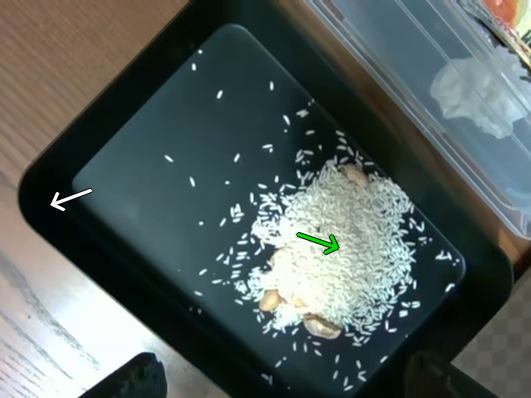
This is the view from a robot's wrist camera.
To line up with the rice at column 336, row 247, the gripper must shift right.
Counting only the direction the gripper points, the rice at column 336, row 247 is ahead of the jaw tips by 7 inches.
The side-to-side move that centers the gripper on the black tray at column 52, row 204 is 6 inches to the left.
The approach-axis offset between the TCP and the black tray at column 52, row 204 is 7 inches.
